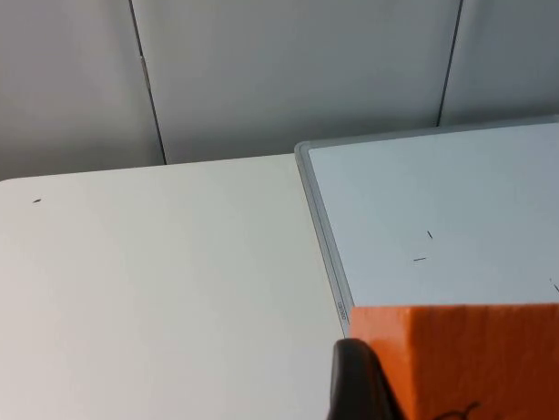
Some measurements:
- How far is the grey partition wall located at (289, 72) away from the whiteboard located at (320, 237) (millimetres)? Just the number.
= 244
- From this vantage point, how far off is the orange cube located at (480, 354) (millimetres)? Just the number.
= 97
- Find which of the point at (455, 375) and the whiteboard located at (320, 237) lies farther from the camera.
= whiteboard located at (320, 237)
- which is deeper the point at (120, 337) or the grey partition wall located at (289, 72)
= grey partition wall located at (289, 72)
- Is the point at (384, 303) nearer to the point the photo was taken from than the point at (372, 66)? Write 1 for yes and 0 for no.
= 1
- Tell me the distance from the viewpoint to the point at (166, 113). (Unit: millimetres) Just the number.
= 779
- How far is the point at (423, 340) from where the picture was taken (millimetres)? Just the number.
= 98
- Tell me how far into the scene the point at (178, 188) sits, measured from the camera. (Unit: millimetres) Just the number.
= 728
